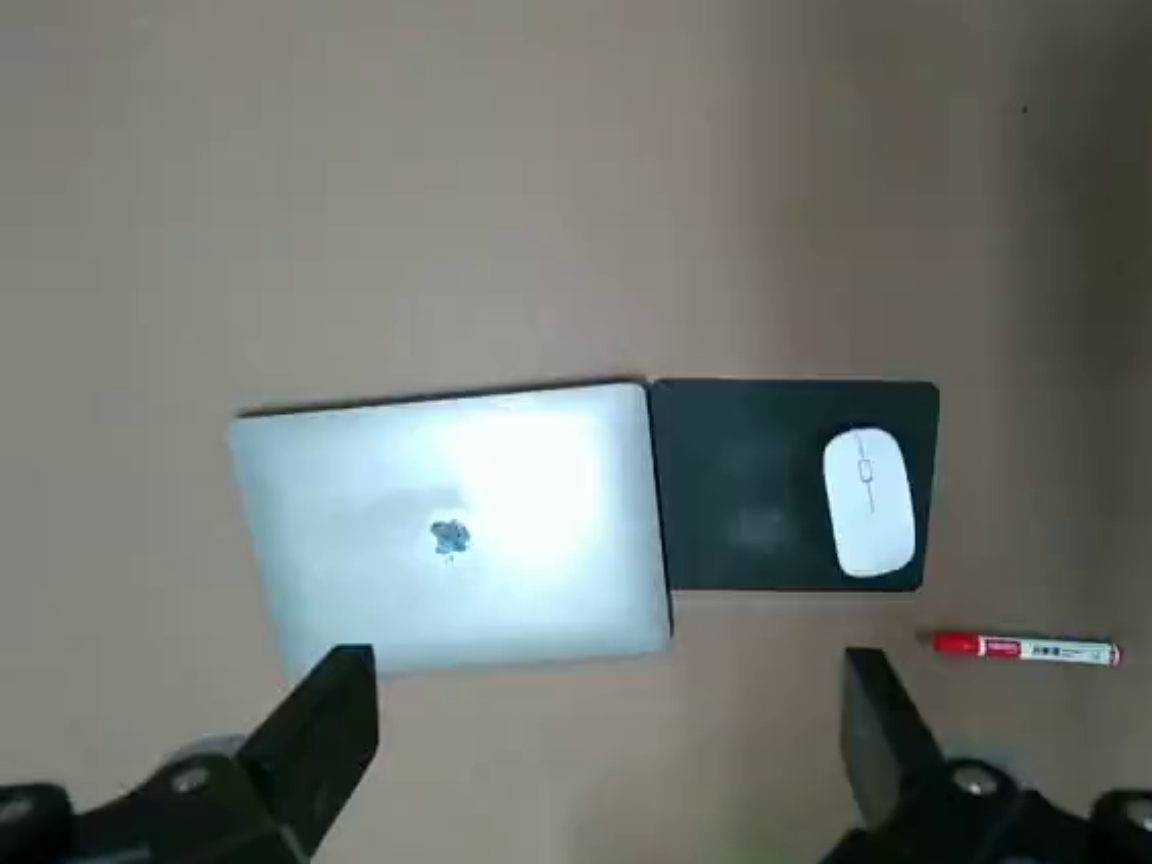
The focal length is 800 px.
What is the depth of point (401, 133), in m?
0.533
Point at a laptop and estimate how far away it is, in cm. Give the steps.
Pixel: (464, 532)
Edge pixels: (255, 552), (658, 516)
Apparent span = sqrt((658 - 255)^2 + (552 - 516)^2) = 405 px
True span: about 30.7 cm
Depth = focal length * true span / apparent span = 800 * 30.7 / 405 = 60.6 cm
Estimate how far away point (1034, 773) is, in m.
0.640
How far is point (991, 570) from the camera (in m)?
0.600
